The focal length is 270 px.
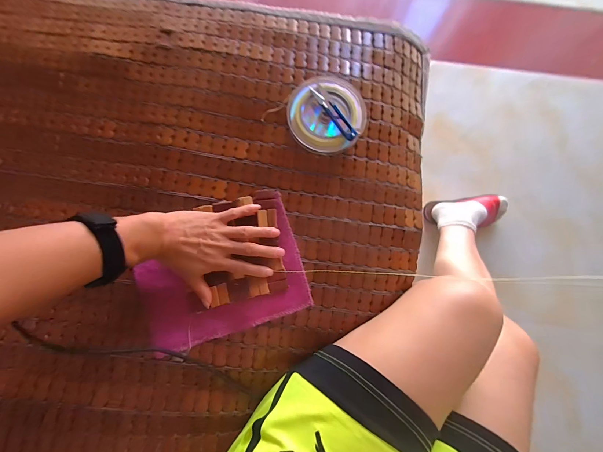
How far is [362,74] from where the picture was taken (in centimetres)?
43.5

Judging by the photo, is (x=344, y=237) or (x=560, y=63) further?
(x=560, y=63)

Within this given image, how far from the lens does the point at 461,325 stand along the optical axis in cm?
32.8

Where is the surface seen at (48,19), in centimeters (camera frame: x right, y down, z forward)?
(-40.4, -32.9, 43.0)

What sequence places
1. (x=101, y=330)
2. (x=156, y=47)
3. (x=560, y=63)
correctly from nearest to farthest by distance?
(x=101, y=330) < (x=156, y=47) < (x=560, y=63)

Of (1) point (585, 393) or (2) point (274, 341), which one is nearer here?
(2) point (274, 341)

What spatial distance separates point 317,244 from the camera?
39.9 centimetres

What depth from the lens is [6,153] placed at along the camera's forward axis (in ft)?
1.294

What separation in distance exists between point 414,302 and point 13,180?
587mm

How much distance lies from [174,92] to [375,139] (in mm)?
314

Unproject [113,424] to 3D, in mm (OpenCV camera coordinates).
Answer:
(-243, 257, 349)

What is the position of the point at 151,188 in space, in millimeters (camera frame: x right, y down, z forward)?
(-216, -54, 389)

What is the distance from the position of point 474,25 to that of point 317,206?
2.537 metres

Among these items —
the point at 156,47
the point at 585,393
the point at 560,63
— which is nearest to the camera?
the point at 156,47

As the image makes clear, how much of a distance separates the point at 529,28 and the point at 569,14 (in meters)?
0.192

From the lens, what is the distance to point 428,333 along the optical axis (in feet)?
1.089

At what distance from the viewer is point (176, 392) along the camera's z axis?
0.365m

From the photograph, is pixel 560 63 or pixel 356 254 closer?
pixel 356 254

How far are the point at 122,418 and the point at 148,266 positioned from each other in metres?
0.197

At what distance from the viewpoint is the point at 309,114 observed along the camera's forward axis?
403 mm

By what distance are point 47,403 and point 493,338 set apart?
575 mm

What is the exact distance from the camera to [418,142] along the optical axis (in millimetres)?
455

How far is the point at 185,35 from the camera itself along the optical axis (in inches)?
16.72
